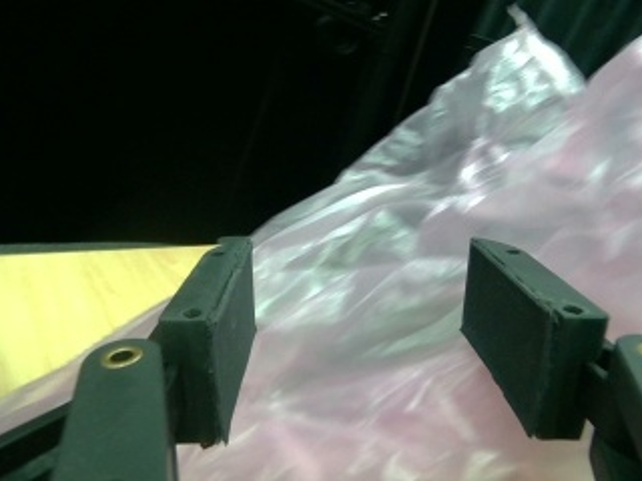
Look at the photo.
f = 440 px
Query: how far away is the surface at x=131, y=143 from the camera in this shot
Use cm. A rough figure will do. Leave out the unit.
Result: 113
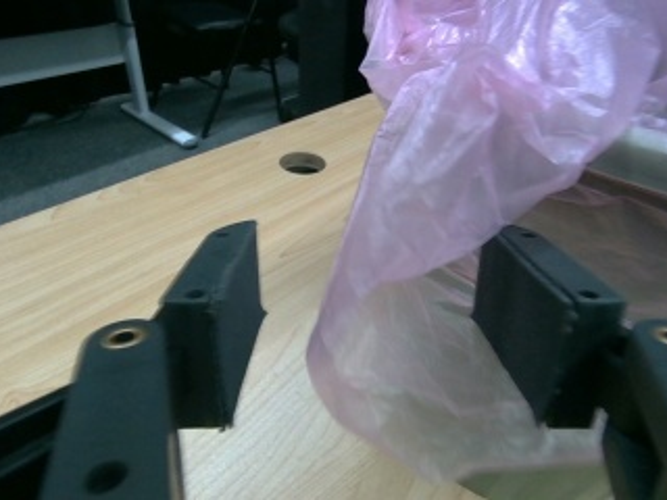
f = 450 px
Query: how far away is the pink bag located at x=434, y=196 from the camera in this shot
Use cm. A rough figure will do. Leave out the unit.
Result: 10
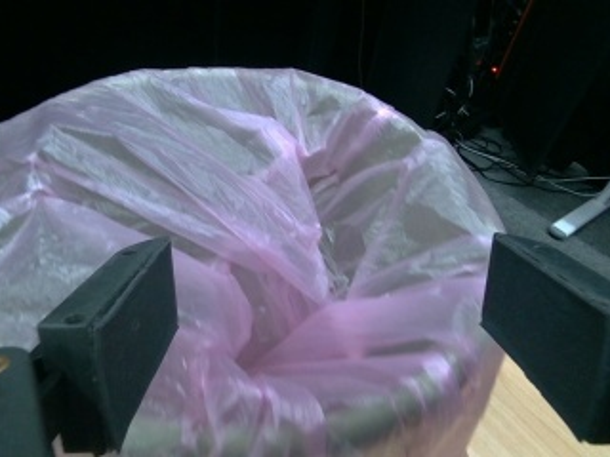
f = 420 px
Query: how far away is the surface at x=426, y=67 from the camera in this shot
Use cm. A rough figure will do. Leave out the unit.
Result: 156
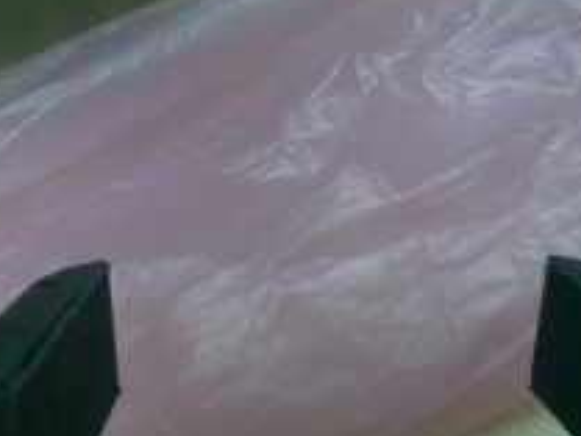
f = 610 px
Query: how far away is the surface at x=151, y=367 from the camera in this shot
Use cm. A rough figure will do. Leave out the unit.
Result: 14
